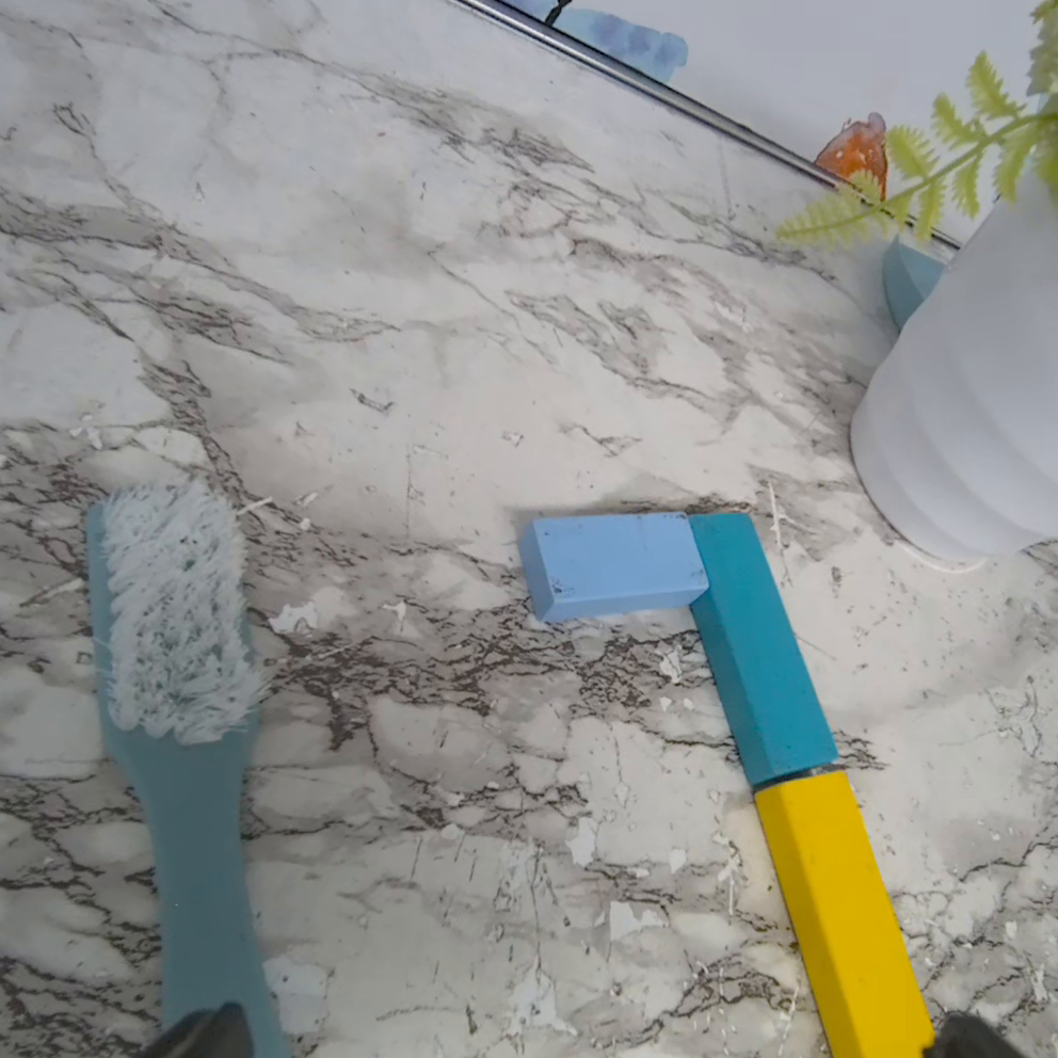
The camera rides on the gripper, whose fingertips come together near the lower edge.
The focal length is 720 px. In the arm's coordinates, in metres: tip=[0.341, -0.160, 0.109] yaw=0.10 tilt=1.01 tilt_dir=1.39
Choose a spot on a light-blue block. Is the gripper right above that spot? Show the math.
Light-blue block: pixel (598, 562)
Where the gripper would land: (412, 1039)
Error right in the picture ≈ 0.043 m
Error up in the picture ≈ 0.127 m
Picture right, in the arm's axes = (cos(yaw), sin(yaw)) = (cos(0.10), sin(0.10)) = (0.995, 0.100)
Picture up, in the arm's axes = (-sin(yaw), cos(yaw)) = (-0.100, 0.995)
Move = error right * picture right + error up * picture up = 0.043 * (0.995, 0.100) + 0.127 * (-0.100, 0.995) = (0.030, 0.131) m
New position = tip + move = (0.341, -0.160) + (0.030, 0.131) = (0.371, -0.029) m
Length of the move = sqrt(0.030^2 + 0.131^2) = 0.134 m
Lined up (within 0.02 m)? 0.134 >= 0.02, so no
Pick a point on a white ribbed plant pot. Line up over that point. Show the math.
White ribbed plant pot: pixel (1031, 425)
Where the gripper would land: (412, 1039)
Error right in the picture ≈ 0.178 m
Error up in the picture ≈ 0.176 m
Picture right, in the arm's axes = (cos(yaw), sin(yaw)) = (cos(0.10), sin(0.10)) = (0.995, 0.100)
Picture up, in the arm's axes = (-sin(yaw), cos(yaw)) = (-0.100, 0.995)
Move = error right * picture right + error up * picture up = 0.178 * (0.995, 0.100) + 0.176 * (-0.100, 0.995) = (0.160, 0.193) m
New position = tip + move = (0.341, -0.160) + (0.160, 0.193) = (0.501, 0.033) m
Length of the move = sqrt(0.160^2 + 0.193^2) = 0.251 m
Already lined up (within 0.02 m)? 0.251 >= 0.02, so no
